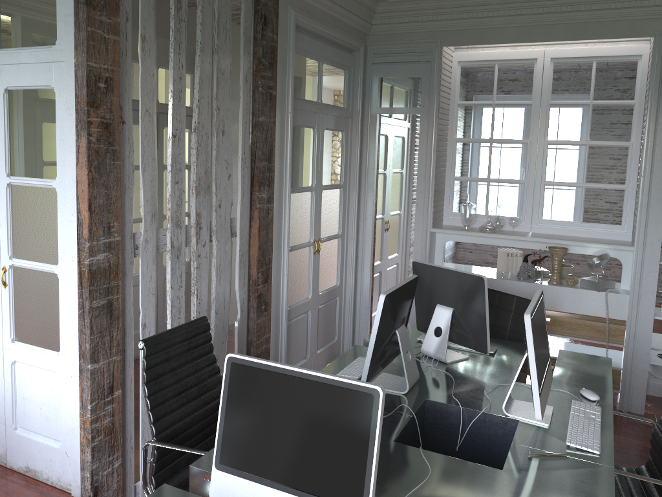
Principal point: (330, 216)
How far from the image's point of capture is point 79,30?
228cm

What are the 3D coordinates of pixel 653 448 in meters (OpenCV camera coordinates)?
(1.40, 1.00, 2.48)

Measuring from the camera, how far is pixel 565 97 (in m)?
4.50

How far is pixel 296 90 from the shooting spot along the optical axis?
155 inches

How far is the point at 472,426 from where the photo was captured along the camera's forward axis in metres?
2.45

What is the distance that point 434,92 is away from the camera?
4.58 m

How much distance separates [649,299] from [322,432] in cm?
342

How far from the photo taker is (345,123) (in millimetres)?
4656

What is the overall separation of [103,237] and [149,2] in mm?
1085

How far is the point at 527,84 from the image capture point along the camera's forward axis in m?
4.62

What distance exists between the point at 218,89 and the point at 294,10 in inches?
36.2

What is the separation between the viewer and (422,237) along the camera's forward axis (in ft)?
15.5

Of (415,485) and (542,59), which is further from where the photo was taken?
(542,59)

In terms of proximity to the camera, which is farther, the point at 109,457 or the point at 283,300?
the point at 283,300

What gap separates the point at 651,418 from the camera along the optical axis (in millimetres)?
4078

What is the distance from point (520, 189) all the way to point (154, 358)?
11.1 ft

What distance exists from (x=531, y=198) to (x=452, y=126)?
2.91 feet

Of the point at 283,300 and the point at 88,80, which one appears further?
the point at 283,300

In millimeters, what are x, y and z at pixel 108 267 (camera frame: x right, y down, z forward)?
(-959, 220, 2465)

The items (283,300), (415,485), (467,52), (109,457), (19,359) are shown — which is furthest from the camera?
(467,52)

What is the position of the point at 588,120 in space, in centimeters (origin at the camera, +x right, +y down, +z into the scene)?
(200, -74, 445)

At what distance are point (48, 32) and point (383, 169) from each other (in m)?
3.42

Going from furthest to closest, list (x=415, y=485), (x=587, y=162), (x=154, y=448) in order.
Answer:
(x=587, y=162), (x=154, y=448), (x=415, y=485)
